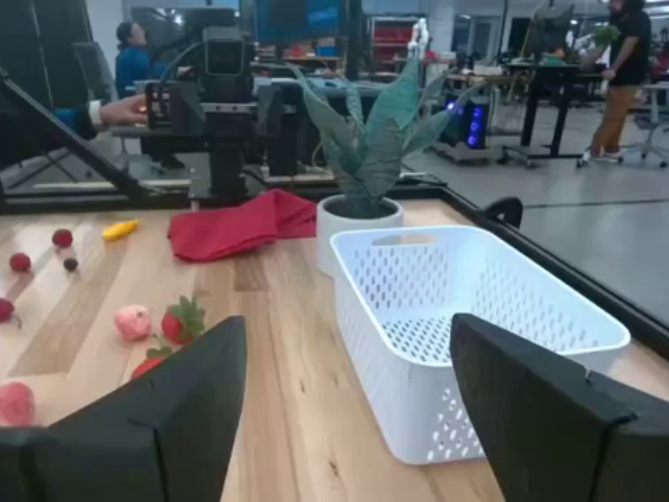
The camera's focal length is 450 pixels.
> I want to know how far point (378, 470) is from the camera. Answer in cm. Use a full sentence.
Along the camera's viewing axis, point (378, 470) is 28.0cm out.
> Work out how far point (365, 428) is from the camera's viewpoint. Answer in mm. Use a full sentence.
Point (365, 428) appears at a camera distance of 311mm.
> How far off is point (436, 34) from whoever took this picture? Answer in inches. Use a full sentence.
The camera is separated from point (436, 34) by 194.5in.
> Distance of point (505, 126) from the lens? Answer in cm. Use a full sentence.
Measured from the camera, point (505, 126) is 530.5cm away.
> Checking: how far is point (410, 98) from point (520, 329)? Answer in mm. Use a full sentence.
As the crow flies, point (410, 98) to point (520, 329) is 289mm.
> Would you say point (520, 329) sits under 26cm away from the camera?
No
